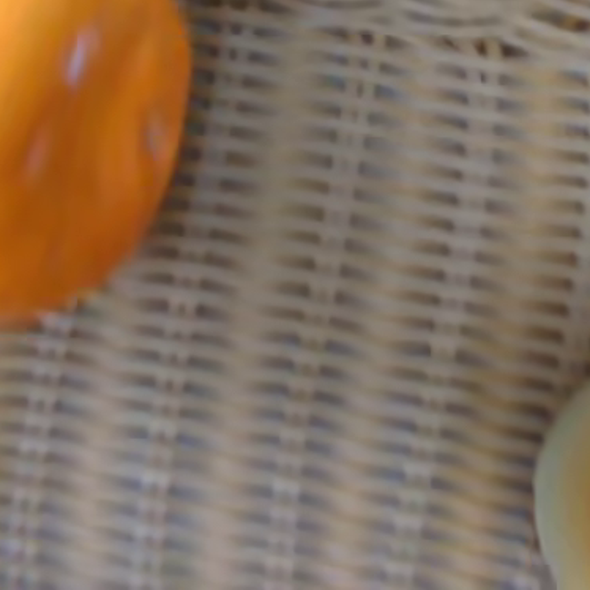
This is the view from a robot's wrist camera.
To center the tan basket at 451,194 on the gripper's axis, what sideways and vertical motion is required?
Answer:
right 4.2cm, up 0.4cm
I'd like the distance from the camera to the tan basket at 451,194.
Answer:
approx. 19.5cm
